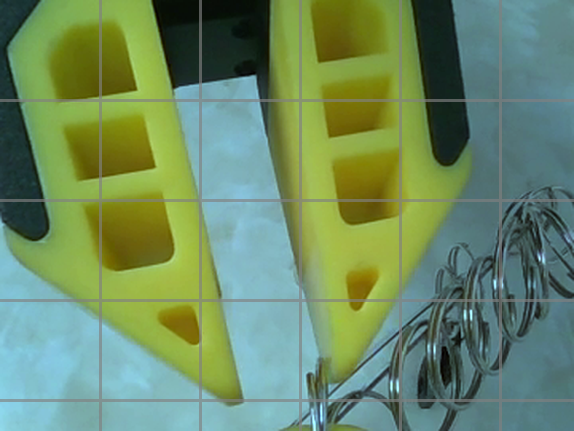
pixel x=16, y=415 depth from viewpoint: 0.254 m.
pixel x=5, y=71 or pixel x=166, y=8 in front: Pixel x=5, y=71.
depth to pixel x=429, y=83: 0.093 m.
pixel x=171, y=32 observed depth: 0.131 m.
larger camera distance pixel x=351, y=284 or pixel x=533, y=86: Pixel x=533, y=86.
